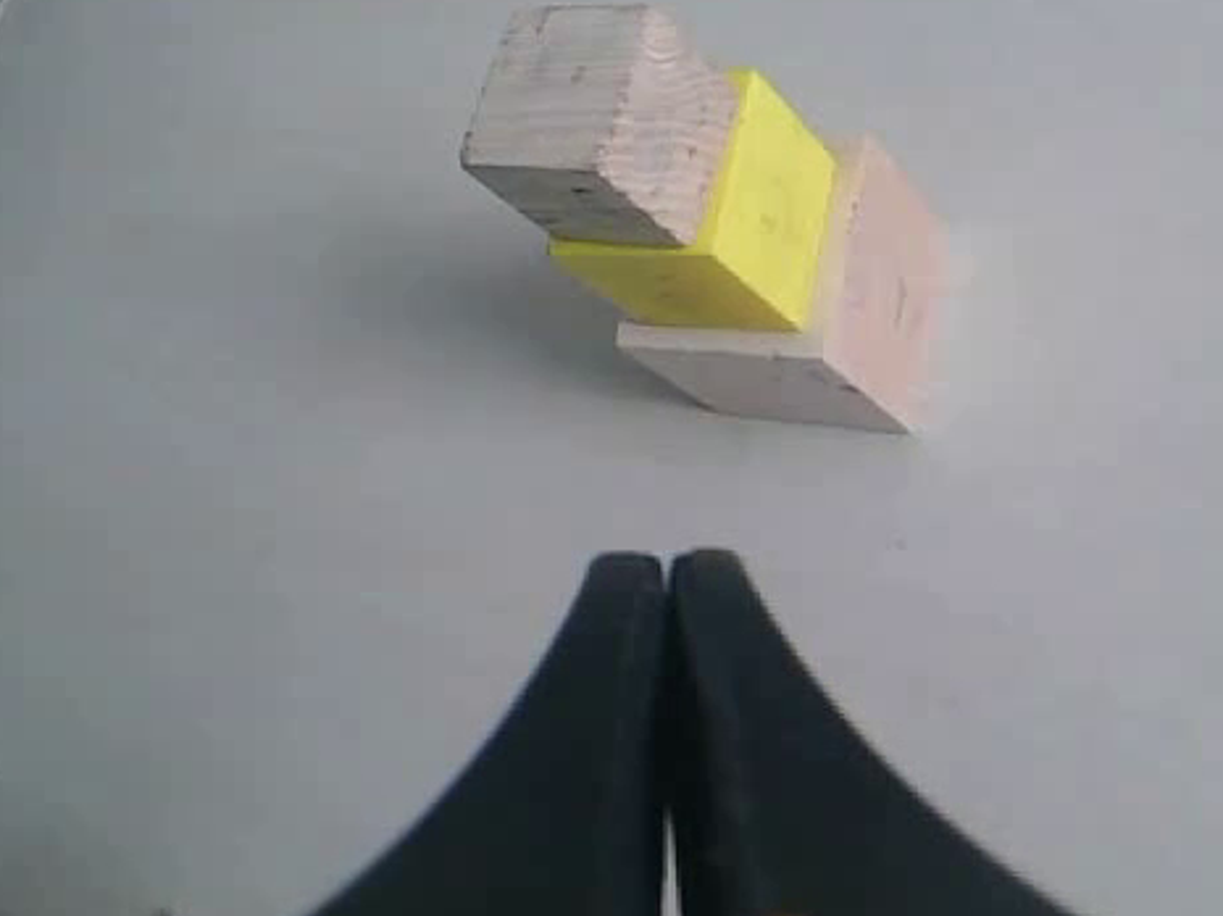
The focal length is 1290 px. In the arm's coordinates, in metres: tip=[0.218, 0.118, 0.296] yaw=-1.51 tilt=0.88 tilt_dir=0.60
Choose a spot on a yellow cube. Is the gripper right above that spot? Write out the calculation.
Yellow cube: pixel (745, 275)
Where the gripper would land: (1218, 757)
Error right in the image ≈ -0.092 m
Error up in the image ≈ 0.126 m
Image right, in the arm's axes = (cos(yaw), sin(yaw)) = (cos(-1.51), sin(-1.51)) = (0.061, -0.998)
Image up, in the arm's axes = (-sin(yaw), cos(yaw)) = (0.998, 0.061)
Move = error right · image right + error up · image up = -0.092 · (0.061, -0.998) + 0.126 · (0.998, 0.061) = (0.120, 0.100) m
Goal = tip + move = (0.218, 0.118) + (0.120, 0.100) = (0.338, 0.218) m
Length of the move = √(0.120² + 0.100²) = 0.156 m
Lined up (within 0.02 m)? 0.156 ≥ 0.02, so no
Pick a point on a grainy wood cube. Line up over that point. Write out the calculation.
Grainy wood cube: pixel (598, 130)
Where the gripper would land: (1218, 757)
Error right in the image ≈ -0.099 m
Error up in the image ≈ 0.143 m
Image right, in the arm's axes = (cos(yaw), sin(yaw)) = (cos(-1.51), sin(-1.51)) = (0.061, -0.998)
Image up, in the arm's axes = (-sin(yaw), cos(yaw)) = (0.998, 0.061)
Move = error right · image right + error up · image up = -0.099 · (0.061, -0.998) + 0.143 · (0.998, 0.061) = (0.137, 0.108) m
Goal = tip + move = (0.218, 0.118) + (0.137, 0.108) = (0.355, 0.226) m
Length of the move = √(0.137² + 0.108²) = 0.174 m
Lined up before moving (within 0.02 m)? 0.174 ≥ 0.02, so no
